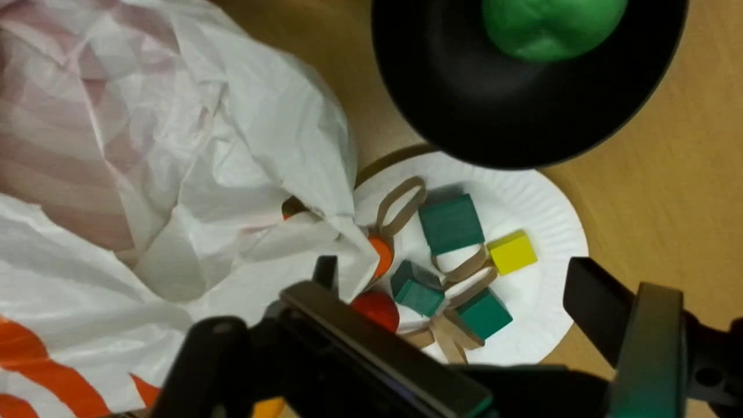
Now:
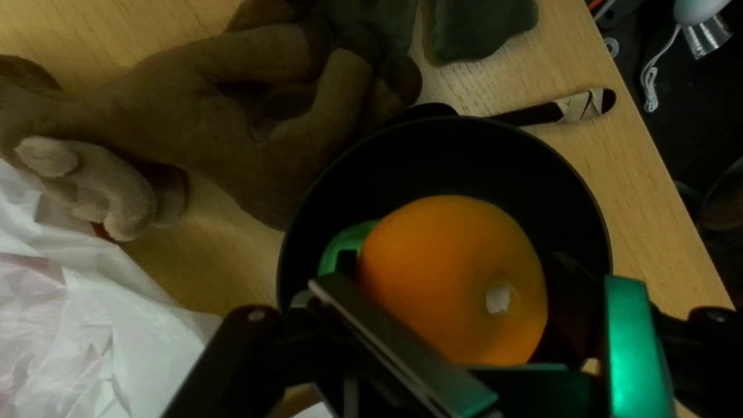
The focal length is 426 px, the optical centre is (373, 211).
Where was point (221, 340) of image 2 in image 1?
on the gripper
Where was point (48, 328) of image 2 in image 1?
[165, 97]
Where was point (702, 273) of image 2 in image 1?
out of view
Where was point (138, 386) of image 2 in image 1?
[252, 124]
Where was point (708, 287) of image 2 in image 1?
out of view
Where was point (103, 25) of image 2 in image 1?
out of view
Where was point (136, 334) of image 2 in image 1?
[247, 77]
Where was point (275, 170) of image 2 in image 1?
out of view
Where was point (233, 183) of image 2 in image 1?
out of view
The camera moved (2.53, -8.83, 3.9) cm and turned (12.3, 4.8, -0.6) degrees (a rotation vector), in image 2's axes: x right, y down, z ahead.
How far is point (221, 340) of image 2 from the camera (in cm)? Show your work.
Match in image 1: it moves with the camera, so can't triangulate
Depth by eye ~ 9.7 cm
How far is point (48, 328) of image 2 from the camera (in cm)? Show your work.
Match in image 1: (165, 97)
Lens distortion: small
Corrected for the turn = (165, 97) rotated by (-12.3, -4.8, 0.6) degrees = (128, 186)
Parallax in y = 186 - 328 = -142 px
Pixels from centre = 186 - 211 = -25 px
Depth = (focal length * move down - pixels from centre * move ahead) / parallax = (426 * (-8.83) - (-25) * 3.9) / (-142) = (-3761.58 - (-97.5)) / (-142) = -3664.08 / (-142) = 25.8 cm
